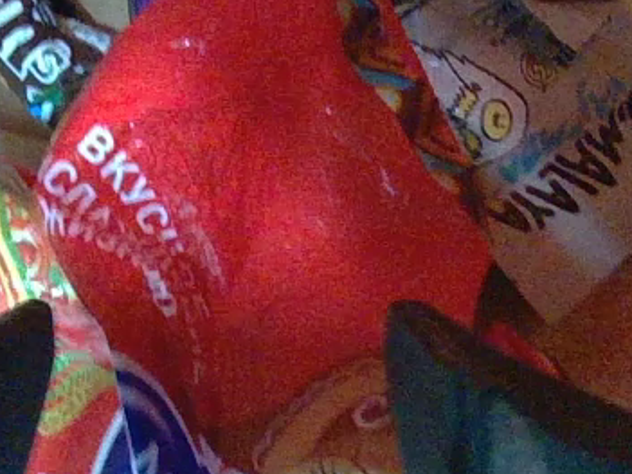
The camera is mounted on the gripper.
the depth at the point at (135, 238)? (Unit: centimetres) 15.8
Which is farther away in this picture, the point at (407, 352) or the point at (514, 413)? point at (407, 352)
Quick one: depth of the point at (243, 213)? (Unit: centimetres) 16.6
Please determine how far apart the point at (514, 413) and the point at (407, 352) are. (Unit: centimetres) 4.4
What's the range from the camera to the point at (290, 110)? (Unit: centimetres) 17.2
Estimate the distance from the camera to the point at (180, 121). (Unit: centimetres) 16.2
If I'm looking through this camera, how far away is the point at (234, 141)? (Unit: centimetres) 16.5
